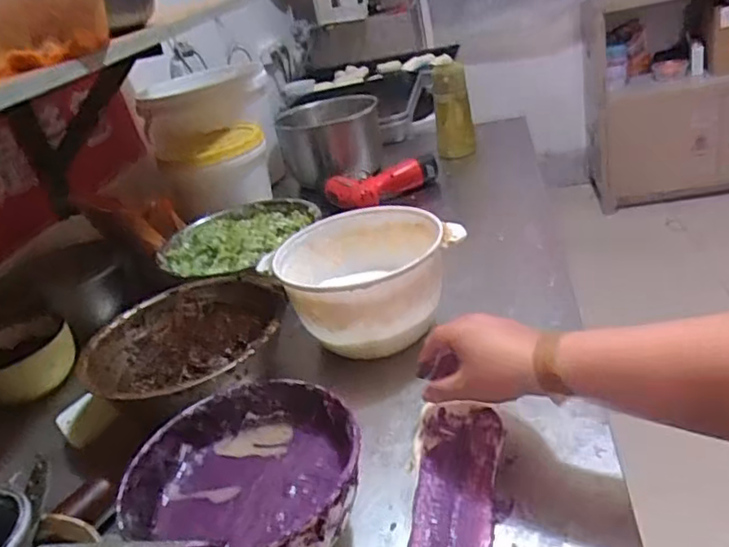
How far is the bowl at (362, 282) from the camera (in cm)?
67.9
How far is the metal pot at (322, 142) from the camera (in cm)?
122.8
